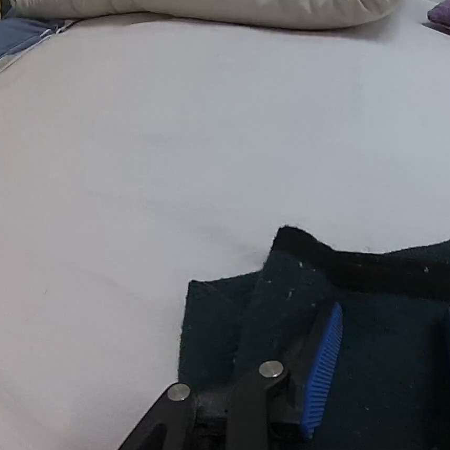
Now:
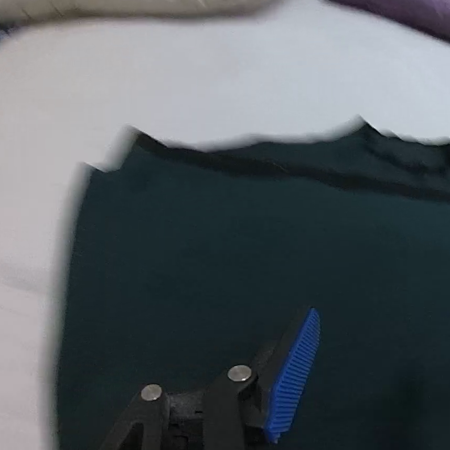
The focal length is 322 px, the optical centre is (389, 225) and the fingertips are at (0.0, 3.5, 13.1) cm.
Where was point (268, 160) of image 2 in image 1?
out of view
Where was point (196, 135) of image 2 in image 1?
[368, 229]
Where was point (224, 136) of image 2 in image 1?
[409, 231]
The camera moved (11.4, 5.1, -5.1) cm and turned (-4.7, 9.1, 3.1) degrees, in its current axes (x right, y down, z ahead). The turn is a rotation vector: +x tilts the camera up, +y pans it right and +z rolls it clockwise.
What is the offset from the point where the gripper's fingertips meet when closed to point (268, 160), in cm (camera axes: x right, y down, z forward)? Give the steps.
Same point in image 1: out of view, so can't triangulate
Estimated depth ≈ 20.9 cm
Right of the camera ≈ -8.3 cm
Down from the camera ≈ -4.5 cm
From the fingertips = (right, down, depth) − fingertips = (-8.3, -4.5, 20.9) − (0.0, 3.5, 13.1) = (-8.3, -8.0, 7.8) cm
Between the fingers? no
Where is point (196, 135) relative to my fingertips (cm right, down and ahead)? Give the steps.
Same point in image 1: (368, 229)
Lens distortion: too large to triangulate
Estimated depth ≈ 20.6 cm
Right of the camera ≈ -14.6 cm
Down from the camera ≈ -6.8 cm
From the fingertips = (right, down, depth) − fingertips = (-14.6, -6.8, 20.6) − (0.0, 3.5, 13.1) = (-14.6, -10.3, 7.5) cm
Between the fingers? no
